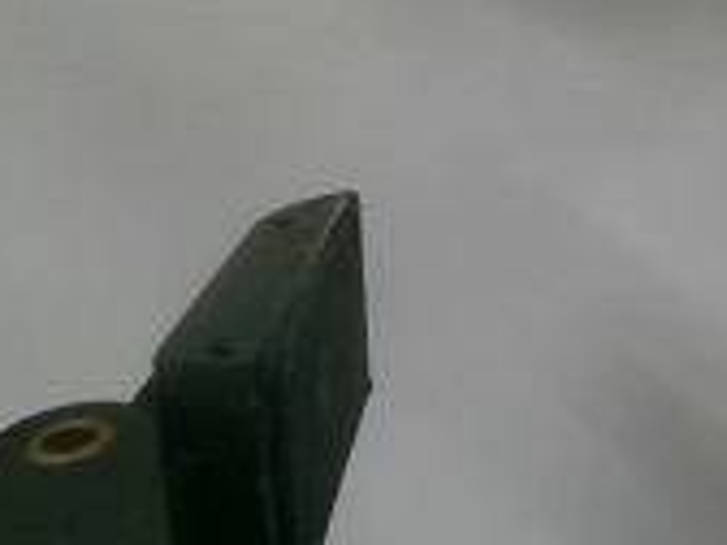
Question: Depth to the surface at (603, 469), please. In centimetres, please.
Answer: Approx. 13.9 centimetres.

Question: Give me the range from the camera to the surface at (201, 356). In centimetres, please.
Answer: Approx. 7.5 centimetres.

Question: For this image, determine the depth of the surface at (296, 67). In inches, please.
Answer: Approx. 8.0 inches.

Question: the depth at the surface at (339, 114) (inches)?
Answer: Approx. 7.6 inches.

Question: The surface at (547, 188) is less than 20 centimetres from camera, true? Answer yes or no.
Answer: Yes.

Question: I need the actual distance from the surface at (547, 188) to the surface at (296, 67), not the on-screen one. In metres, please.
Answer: Approx. 0.066 metres.

